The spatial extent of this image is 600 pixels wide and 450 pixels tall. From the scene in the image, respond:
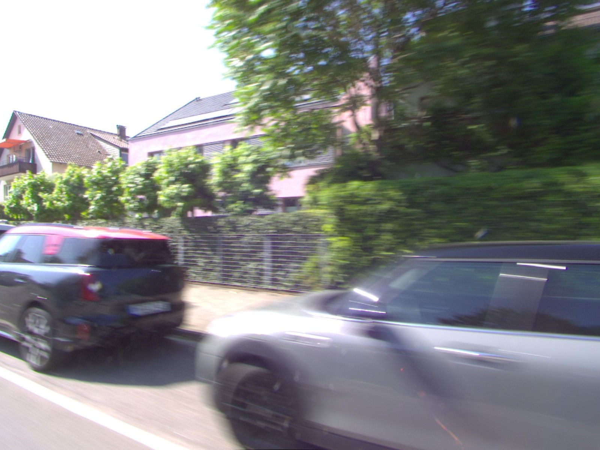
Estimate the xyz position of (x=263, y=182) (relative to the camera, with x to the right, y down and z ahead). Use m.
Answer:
(-0.97, -1.07, 9.56)

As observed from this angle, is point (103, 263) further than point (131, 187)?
No

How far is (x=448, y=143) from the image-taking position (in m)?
10.6

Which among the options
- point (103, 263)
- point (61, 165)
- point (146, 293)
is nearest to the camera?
point (103, 263)

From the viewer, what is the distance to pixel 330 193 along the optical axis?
7532 millimetres

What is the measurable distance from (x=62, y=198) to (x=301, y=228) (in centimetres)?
1050

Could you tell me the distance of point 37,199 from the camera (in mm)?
14670

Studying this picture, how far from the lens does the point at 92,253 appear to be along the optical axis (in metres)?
4.12

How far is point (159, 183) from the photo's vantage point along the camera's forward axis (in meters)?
10.5

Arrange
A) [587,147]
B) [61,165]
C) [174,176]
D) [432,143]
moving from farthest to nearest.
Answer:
[61,165] > [432,143] > [174,176] > [587,147]

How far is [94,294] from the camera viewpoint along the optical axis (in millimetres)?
3849

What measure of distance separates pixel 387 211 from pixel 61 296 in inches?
214

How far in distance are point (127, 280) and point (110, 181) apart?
9.40 metres

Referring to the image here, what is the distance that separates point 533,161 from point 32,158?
35828mm

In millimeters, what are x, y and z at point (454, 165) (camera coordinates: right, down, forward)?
(4173, -1559, 10276)

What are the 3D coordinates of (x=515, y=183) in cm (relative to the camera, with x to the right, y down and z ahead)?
(342, -63, 609)

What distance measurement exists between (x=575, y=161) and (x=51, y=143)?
34.6 m

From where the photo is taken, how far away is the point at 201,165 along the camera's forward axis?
32.9 feet

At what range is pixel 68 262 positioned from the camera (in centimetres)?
401

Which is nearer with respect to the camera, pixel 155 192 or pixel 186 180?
pixel 186 180

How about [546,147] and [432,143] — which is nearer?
[546,147]

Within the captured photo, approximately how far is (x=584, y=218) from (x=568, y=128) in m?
4.50

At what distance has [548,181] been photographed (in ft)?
19.2
